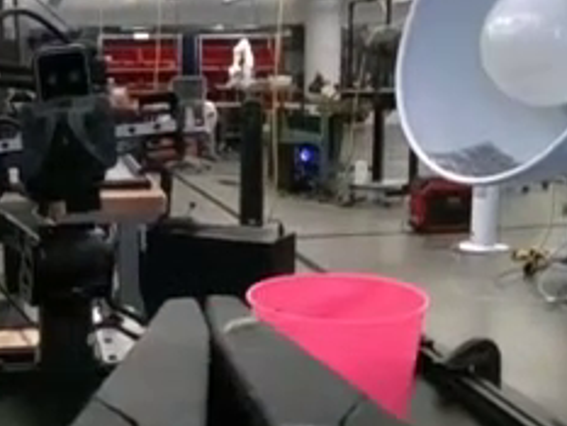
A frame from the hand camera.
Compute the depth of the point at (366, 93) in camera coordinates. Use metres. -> Close to 6.065 metres.
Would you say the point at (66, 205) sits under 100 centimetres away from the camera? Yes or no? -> yes
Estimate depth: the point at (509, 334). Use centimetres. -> Roughly 376.7 centimetres from the viewpoint.
